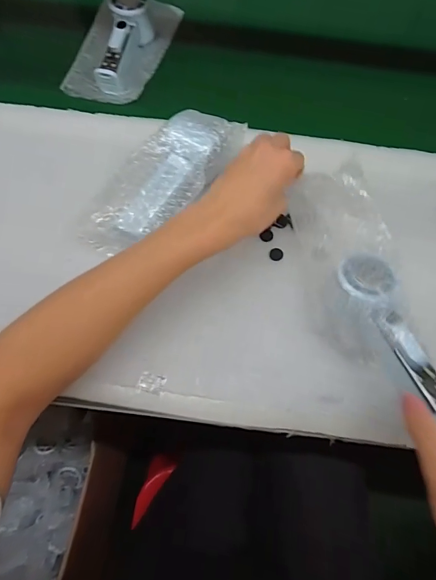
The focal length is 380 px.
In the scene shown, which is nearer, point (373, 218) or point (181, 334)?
point (373, 218)

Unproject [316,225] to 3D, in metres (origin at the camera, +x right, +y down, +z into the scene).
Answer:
(0.104, -0.069, 0.386)

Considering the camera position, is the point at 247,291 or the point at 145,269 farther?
the point at 247,291

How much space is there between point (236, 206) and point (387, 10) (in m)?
0.541

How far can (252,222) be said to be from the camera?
0.334 meters

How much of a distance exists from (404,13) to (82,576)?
3.274 feet

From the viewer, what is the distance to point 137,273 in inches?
12.60

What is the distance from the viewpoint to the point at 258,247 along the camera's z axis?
16.38 inches

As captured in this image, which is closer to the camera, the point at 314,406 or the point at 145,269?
the point at 145,269

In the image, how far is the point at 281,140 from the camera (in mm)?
364

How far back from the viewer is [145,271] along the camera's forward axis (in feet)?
1.052

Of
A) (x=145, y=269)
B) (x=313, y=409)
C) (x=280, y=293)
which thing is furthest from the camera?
(x=280, y=293)

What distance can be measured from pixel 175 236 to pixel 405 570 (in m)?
0.471

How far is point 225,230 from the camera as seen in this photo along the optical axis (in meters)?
0.333

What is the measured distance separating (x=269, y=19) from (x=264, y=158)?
0.542 metres

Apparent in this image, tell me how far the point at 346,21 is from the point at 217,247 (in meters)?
0.571

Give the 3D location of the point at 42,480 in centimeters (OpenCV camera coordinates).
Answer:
(-36.7, 39.6, 92.5)

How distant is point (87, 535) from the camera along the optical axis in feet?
2.100

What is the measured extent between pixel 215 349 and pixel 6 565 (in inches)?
31.78

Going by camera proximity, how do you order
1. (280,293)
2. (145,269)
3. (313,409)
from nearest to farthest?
(145,269)
(313,409)
(280,293)

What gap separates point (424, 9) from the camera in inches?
20.89

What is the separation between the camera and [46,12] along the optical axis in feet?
3.009

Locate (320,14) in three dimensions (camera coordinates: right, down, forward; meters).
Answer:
(0.188, -0.508, 0.623)
